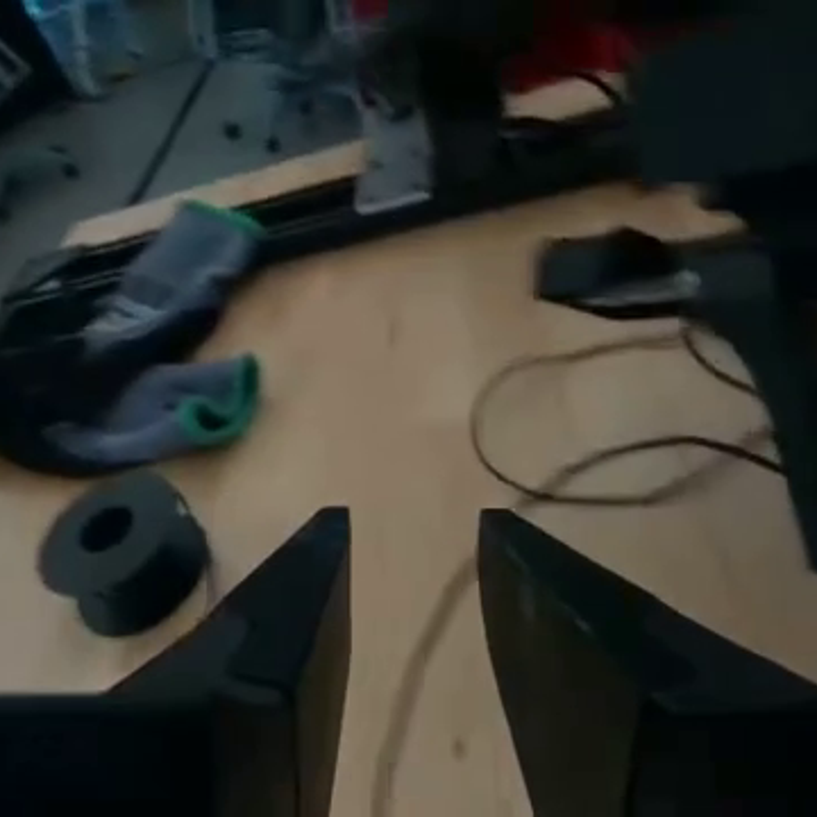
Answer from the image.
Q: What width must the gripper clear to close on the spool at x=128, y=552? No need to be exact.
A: Around 0.07 meters
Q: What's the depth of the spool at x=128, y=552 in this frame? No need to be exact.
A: Around 0.30 meters
